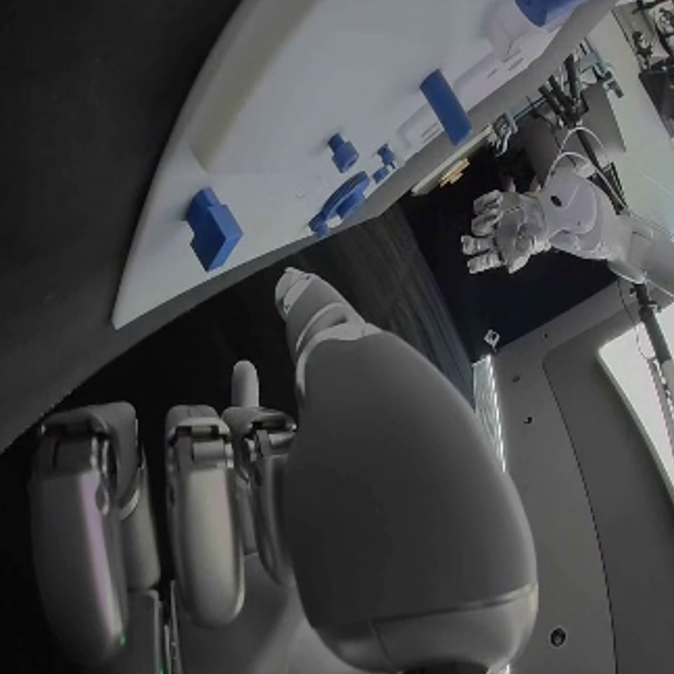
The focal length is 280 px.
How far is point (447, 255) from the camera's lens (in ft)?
9.607

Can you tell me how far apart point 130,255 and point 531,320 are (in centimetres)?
360.9

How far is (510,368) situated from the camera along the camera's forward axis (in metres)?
2.641

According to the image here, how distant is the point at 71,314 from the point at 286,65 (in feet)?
0.435

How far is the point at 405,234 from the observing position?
2530mm

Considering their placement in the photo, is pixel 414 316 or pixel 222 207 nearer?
pixel 222 207

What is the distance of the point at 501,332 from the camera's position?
296.8 centimetres

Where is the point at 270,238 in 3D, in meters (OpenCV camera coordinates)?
(-0.061, -0.074, 0.252)

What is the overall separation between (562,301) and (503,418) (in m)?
1.553

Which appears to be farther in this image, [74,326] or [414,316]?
[414,316]

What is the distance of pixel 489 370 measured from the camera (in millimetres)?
2821

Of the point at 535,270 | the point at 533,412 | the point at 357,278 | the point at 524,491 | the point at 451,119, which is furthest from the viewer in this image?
the point at 535,270

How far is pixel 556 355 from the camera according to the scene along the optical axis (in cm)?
224.8

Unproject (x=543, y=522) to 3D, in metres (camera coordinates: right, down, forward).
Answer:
(1.212, 0.803, 1.224)

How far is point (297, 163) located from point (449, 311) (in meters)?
3.171

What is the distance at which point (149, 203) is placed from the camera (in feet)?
0.320

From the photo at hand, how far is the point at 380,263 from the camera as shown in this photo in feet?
5.133
